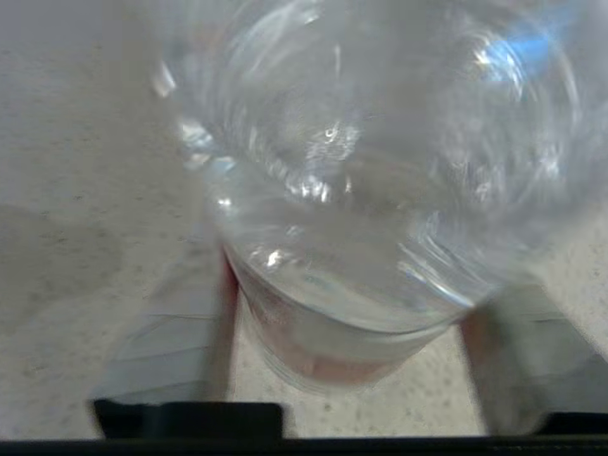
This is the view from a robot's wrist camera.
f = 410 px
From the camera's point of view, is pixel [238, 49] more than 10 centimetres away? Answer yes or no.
yes
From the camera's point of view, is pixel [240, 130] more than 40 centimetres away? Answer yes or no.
no
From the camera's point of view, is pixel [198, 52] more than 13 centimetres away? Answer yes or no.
yes
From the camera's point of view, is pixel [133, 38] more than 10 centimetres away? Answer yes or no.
yes
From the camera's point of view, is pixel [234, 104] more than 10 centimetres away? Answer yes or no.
yes
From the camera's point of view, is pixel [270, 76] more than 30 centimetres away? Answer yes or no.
no
